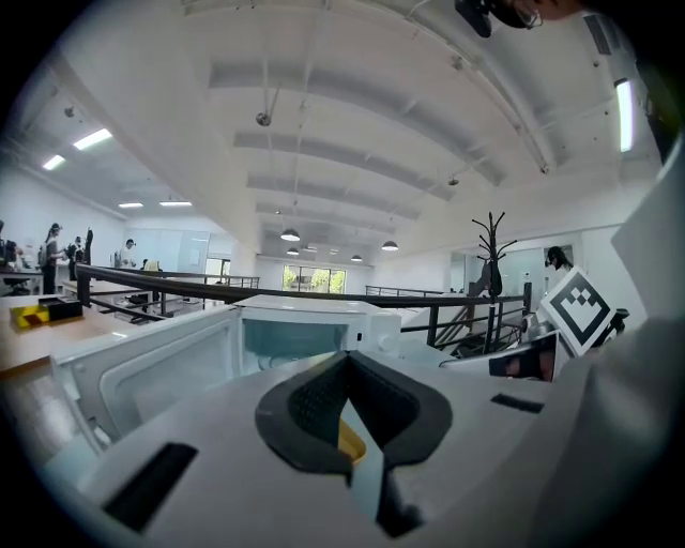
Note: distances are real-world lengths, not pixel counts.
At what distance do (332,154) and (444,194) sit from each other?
10.656 feet

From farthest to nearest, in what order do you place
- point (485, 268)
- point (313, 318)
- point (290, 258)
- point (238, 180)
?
point (290, 258)
point (238, 180)
point (485, 268)
point (313, 318)

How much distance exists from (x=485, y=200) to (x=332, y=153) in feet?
13.191

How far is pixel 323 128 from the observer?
239.8 centimetres

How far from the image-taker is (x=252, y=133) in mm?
2319

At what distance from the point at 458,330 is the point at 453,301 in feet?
8.717

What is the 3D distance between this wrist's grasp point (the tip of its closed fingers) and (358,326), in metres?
0.332

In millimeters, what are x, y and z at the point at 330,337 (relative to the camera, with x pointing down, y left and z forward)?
(277, 62, 650)

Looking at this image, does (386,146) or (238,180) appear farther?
(238,180)

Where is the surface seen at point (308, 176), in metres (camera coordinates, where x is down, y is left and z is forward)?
(-2.457, 0.921, 3.718)

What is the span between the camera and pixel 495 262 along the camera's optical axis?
102.3cm

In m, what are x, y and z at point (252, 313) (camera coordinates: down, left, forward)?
(0.102, 0.230, 0.362)

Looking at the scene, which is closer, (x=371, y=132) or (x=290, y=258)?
(x=371, y=132)

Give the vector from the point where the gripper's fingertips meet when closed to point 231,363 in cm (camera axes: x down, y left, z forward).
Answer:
(16.4, 27.6, 19.7)

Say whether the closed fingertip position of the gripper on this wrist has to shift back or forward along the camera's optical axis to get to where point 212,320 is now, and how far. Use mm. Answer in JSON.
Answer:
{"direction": "forward", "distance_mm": 138}

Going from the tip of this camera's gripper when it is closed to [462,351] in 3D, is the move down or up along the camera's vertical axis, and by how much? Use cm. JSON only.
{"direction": "down", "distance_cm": 42.3}

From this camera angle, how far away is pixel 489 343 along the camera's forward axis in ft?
3.291

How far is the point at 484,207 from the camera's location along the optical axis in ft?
10.806

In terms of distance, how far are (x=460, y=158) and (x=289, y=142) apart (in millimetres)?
3422

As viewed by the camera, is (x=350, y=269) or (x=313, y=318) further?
(x=350, y=269)

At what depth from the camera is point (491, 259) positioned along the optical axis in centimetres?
104.2

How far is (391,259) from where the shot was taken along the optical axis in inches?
231.48

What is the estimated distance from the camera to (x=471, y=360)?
12.7cm

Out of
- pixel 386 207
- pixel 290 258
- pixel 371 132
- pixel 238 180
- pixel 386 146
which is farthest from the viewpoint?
pixel 290 258

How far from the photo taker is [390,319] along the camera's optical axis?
1.362 feet

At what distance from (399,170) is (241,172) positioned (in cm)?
389.2

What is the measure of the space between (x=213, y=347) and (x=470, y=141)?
4124 millimetres
